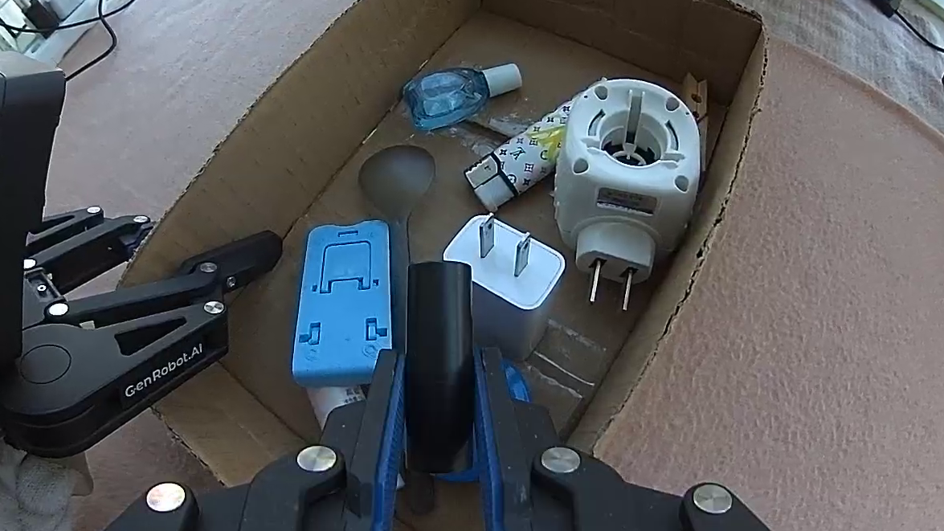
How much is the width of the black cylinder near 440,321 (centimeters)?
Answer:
1.6 centimeters
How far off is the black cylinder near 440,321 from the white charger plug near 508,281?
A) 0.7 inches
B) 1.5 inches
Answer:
B) 1.5 inches
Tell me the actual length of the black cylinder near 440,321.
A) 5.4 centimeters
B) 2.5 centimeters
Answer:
A) 5.4 centimeters
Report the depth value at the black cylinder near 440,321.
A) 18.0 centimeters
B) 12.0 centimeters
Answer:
B) 12.0 centimeters
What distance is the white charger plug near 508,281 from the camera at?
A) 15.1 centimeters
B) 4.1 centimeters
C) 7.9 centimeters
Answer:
A) 15.1 centimeters
